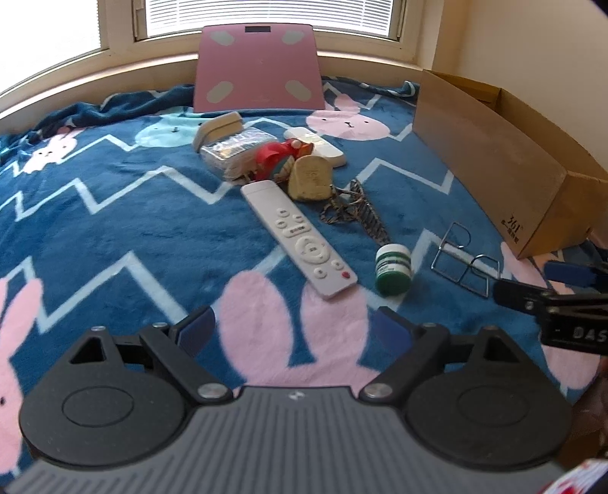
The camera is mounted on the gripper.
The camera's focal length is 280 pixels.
> For a grab at the centre of this view, which way should the robot correct to get the box at <482, 127>, left or right?
Right.
> If the box at <482, 127> were dragged vertically to the bottom of the photo, would the bottom-left quarter contain it?
No.
